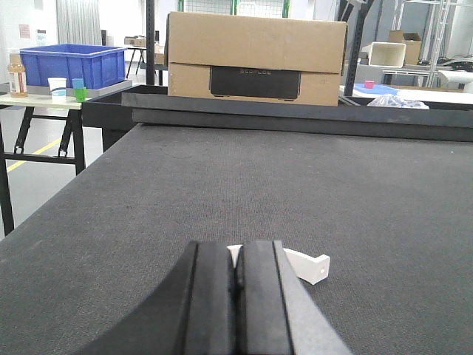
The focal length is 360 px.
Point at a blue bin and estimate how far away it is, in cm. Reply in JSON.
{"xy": [99, 64], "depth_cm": 148.4}
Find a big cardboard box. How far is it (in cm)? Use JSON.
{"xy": [227, 57], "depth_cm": 93.2}
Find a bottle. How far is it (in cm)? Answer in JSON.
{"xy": [18, 90], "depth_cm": 134.4}
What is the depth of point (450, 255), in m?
0.44
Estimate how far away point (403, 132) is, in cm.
97.3
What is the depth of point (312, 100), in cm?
96.8
